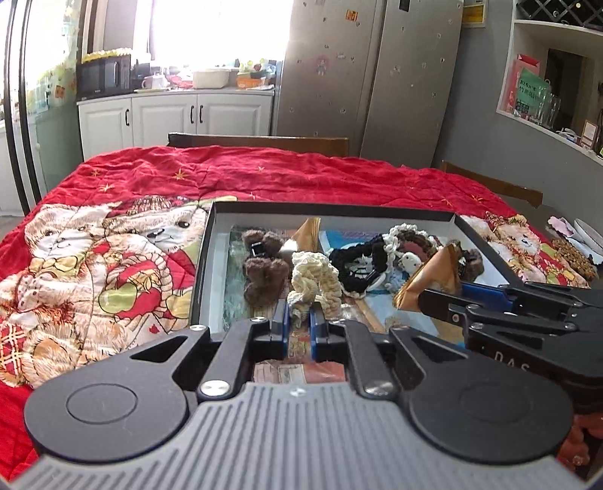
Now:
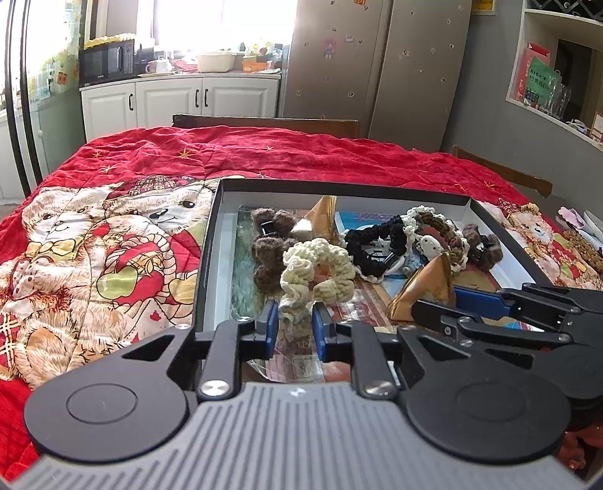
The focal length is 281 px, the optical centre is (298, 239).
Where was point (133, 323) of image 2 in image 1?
[134, 336]
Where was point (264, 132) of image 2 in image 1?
[256, 152]
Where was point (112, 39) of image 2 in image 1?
[109, 53]
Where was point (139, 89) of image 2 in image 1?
[135, 104]
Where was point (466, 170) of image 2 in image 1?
[453, 184]
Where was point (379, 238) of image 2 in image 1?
[363, 256]
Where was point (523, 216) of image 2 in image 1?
[510, 228]
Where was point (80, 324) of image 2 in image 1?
[84, 336]
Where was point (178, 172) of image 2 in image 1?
[173, 192]
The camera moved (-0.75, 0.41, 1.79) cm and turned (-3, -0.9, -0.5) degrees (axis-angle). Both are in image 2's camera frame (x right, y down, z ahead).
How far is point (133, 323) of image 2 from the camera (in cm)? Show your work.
Match in image 1: (134, 336)
Lens distortion: too large to triangulate
Depth by eye ~ 16.5 cm
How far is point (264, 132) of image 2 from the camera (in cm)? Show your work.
Match in image 1: (256, 152)
Lens distortion: small
With the camera's turn undone = (256, 152) rotated by (3, 0.9, 0.5) degrees = (261, 135)
Shift in x = 261 - 264 = -3 px, too small to triangulate
Depth by eye ~ 49.0 cm
